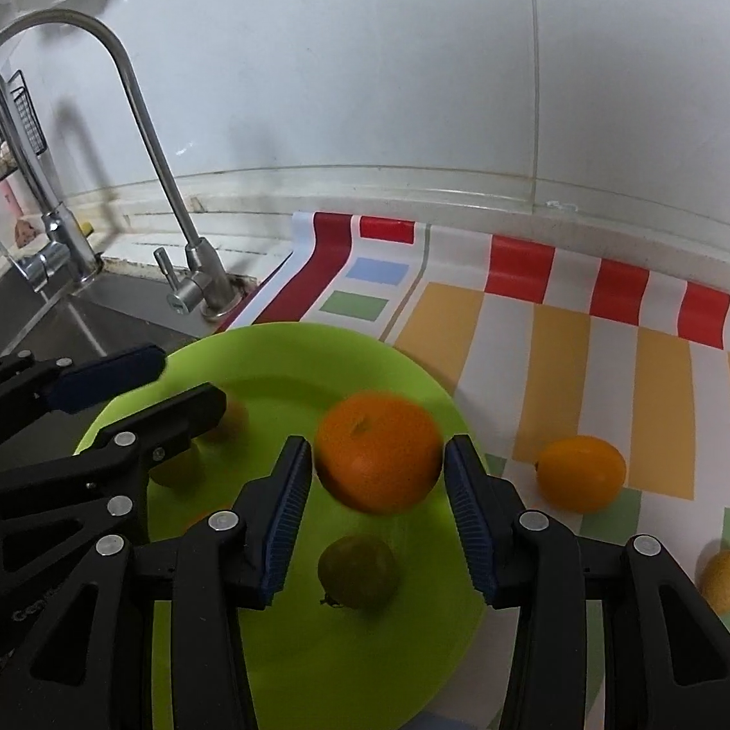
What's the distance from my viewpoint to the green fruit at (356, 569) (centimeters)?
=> 11.8cm
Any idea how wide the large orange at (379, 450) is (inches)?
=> 1.4in
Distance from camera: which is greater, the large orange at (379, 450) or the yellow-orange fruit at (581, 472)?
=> the yellow-orange fruit
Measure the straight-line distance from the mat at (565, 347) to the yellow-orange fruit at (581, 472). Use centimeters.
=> 9.2cm
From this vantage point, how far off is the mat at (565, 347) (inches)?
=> 8.1in
